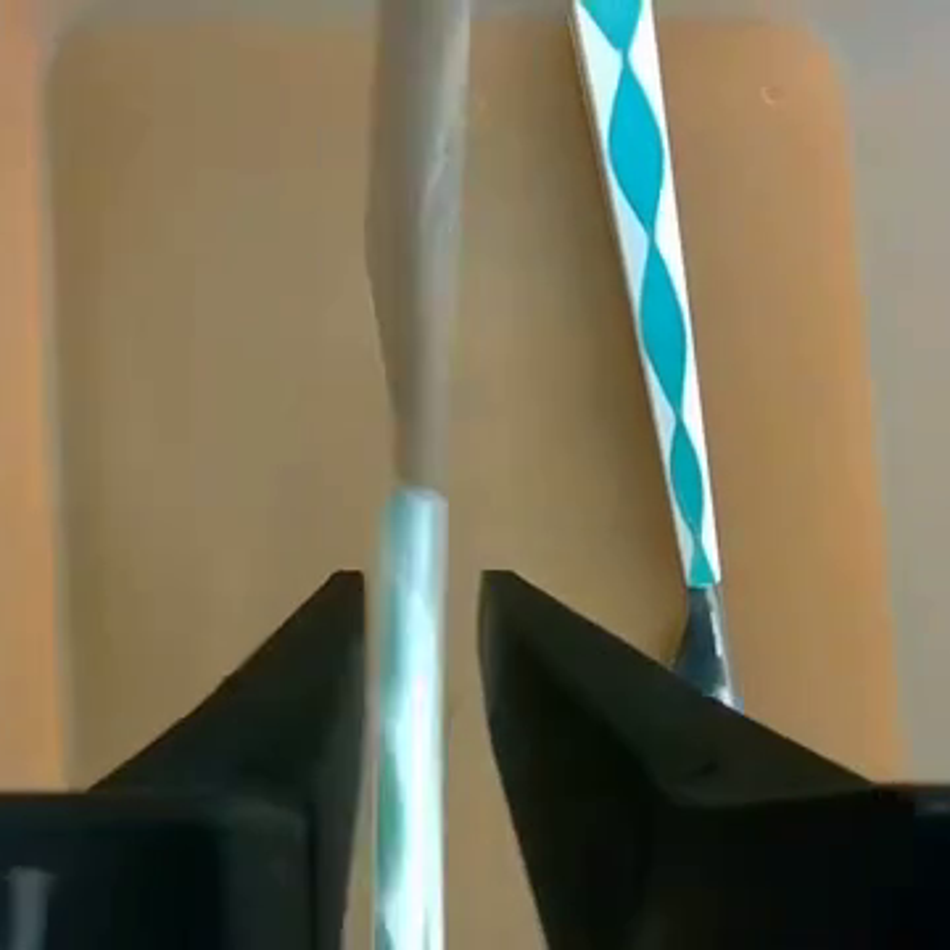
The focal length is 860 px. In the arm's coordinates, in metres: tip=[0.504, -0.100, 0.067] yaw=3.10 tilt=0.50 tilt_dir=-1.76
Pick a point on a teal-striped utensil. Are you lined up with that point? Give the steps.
Teal-striped utensil: at (415, 531)
Where the gripper would land: (389, 603)
Error right in the picture ~ 0.005 m
Error up in the picture ~ 0.013 m
Picture right, in the arm's axes = (cos(yaw), sin(yaw)) = (cos(3.10), sin(3.10)) = (-0.999, 0.042)
Picture up, in the arm's axes = (-sin(yaw), cos(yaw)) = (-0.042, -0.999)
Move = error right * picture right + error up * picture up = 0.005 * (-0.999, 0.042) + 0.013 * (-0.042, -0.999) = (-0.006, -0.013) m
New position = tip + move = (0.504, -0.100) + (-0.006, -0.013) = (0.498, -0.113) m
Distance to move = sqrt((-0.006)**2 + (-0.013)**2) = 0.014 m
Lined up (within 0.02 m)? 0.014 < 0.02, so yes
